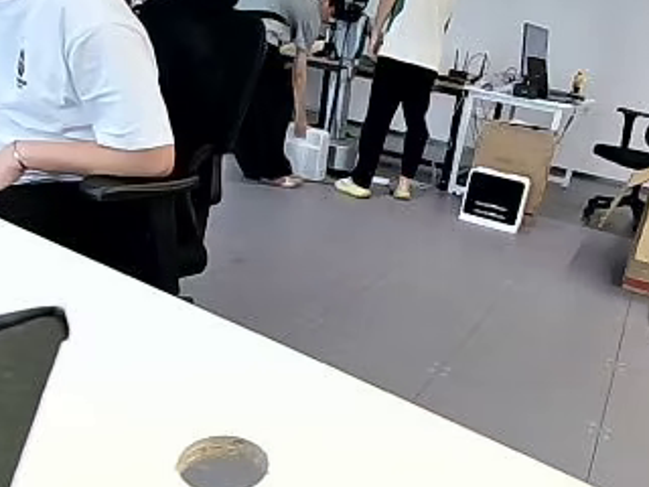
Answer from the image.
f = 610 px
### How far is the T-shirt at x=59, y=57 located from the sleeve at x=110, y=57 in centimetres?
8.5 centimetres.

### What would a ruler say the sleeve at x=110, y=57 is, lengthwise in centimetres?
20.3 centimetres.

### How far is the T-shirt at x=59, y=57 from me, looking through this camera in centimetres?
101.3 centimetres.

